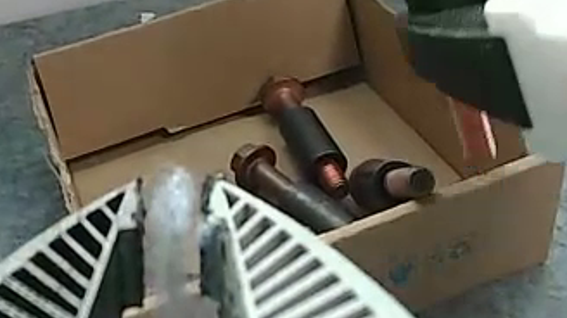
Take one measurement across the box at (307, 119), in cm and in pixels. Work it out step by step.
True size ≈ 20.1 cm
Endpoints: (64, 48), (559, 194)
Size in the image = √((559 - 64)² + (194 - 48)²) = 516 px
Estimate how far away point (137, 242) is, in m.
0.12
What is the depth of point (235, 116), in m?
0.37
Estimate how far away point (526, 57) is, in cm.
18.6
